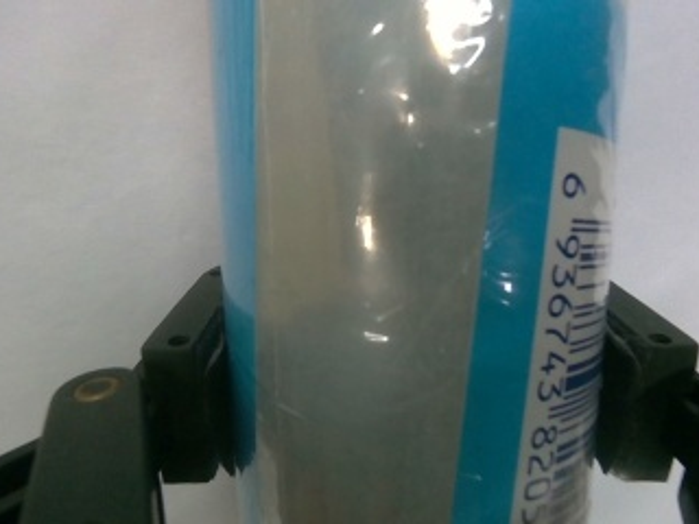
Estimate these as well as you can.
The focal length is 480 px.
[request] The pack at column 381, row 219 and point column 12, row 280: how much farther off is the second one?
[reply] 4.7 cm.
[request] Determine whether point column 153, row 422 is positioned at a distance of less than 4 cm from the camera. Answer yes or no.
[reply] No.
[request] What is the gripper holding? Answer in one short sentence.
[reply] It is holding something in a shiny clear wrapper with blue edges.
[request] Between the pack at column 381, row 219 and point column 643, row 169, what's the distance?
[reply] 10.2 cm.
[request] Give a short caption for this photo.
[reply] Wrapped item between black gripper fingers
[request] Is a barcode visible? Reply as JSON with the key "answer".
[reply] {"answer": "yes"}
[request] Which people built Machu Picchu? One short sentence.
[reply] The Inca built Machu Picchu.
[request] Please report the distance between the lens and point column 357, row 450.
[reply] 6.2 cm.
